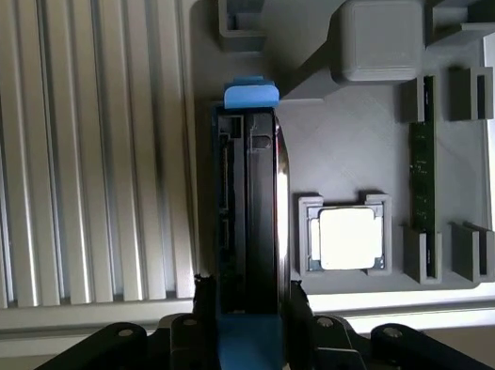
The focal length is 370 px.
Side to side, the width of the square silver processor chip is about 50 mm.
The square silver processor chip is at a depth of 254 mm.
